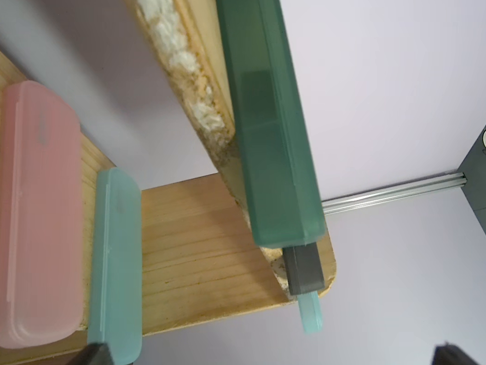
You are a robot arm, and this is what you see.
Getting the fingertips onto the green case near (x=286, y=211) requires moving 1 millimetre to the right, 28 millimetres up and 30 millimetres forward.
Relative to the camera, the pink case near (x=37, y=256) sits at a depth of 252 millimetres.
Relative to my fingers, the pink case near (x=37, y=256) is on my left.
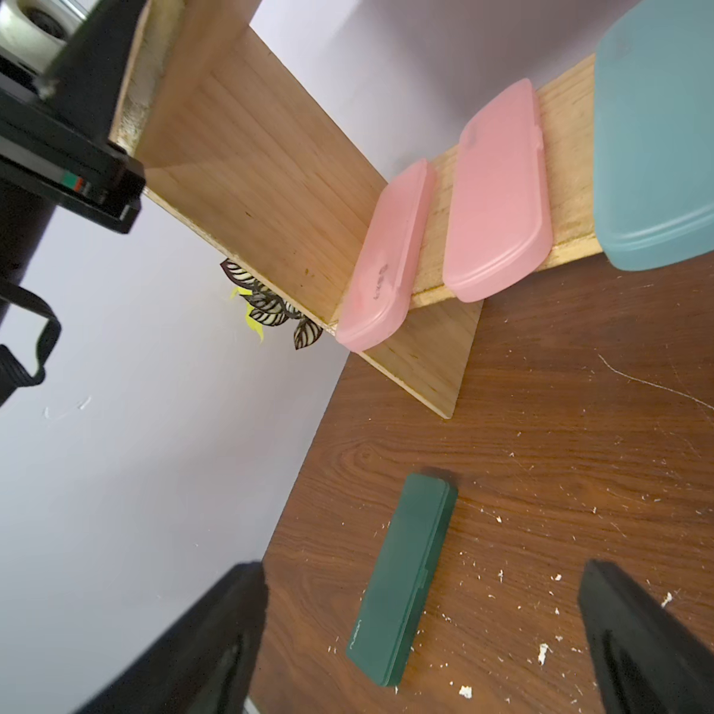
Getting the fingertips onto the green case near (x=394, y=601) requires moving 17 millimetres to the left, 323 millimetres down and 214 millimetres forward.
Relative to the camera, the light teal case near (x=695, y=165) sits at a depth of 172 millimetres.
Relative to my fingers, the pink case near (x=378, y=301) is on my left.
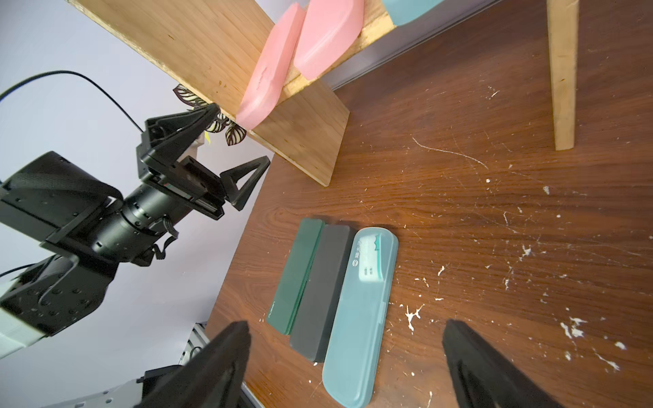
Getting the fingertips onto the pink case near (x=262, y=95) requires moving 94 millimetres to the left, 76 millimetres up and 237 millimetres forward.
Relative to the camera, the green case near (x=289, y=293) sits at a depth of 423 millimetres.
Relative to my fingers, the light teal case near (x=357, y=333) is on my right.
